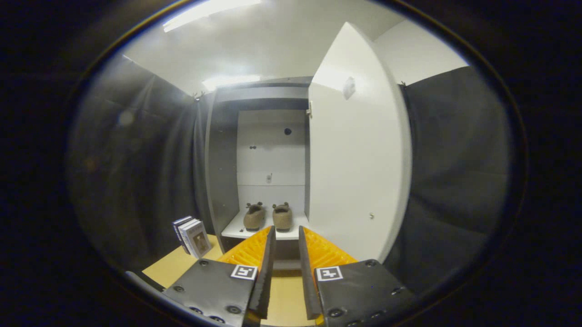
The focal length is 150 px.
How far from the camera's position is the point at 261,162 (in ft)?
2.37

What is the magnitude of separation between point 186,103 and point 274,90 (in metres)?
0.79

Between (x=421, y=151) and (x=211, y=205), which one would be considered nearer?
(x=211, y=205)

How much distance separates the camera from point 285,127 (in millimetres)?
722

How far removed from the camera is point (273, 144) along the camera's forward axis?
723 millimetres

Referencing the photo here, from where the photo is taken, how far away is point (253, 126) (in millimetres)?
710

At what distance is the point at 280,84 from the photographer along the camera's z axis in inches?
15.49

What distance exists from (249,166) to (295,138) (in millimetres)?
283

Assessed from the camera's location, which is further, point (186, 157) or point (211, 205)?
point (186, 157)

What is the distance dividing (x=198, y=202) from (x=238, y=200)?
377 millimetres

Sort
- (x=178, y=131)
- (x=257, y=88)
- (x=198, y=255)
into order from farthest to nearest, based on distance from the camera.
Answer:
1. (x=178, y=131)
2. (x=198, y=255)
3. (x=257, y=88)

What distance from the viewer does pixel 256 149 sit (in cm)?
71.7

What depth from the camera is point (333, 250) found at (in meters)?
0.10

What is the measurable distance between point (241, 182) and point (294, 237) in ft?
1.37

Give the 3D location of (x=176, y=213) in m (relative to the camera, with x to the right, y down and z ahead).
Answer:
(-0.733, 0.313, 0.671)

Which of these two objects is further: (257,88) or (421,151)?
(421,151)

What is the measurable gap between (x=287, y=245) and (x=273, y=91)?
0.75 metres

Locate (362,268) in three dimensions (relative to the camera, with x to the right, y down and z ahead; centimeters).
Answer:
(4.0, 6.7, 6.2)

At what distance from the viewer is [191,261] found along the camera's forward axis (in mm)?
483

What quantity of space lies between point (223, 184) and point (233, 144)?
23.6 cm

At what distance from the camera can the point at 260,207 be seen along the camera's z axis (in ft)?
1.97

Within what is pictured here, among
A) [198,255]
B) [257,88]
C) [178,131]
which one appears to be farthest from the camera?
[178,131]

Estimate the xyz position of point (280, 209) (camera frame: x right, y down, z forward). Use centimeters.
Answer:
(-5.6, 18.6, 58.0)
